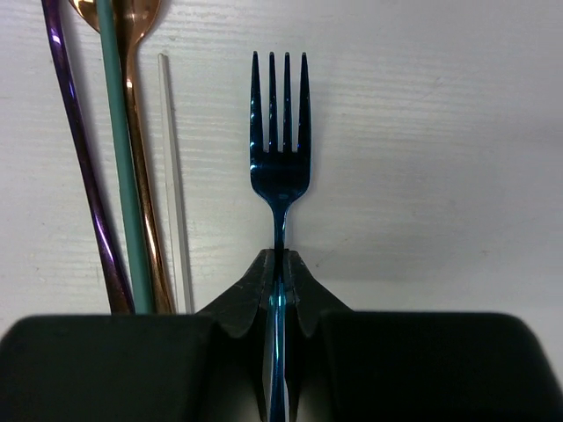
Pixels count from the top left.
Could you estimate how far the spot at <464, 280> is from the camera? Report lengths in cm. 15.9 cm
Guess how far the spot at <155, 300> is from the lens. Report lengths in cm. 15.9 cm
How far is the spot at <547, 13> from me, looking through this camera? Report lengths in cm. 12.6 cm
So how far away from us is the spot at <322, 112> in this picture? Report lengths in cm. 13.7 cm
Less than 30 cm between the lens and the spot at <491, 64>? yes
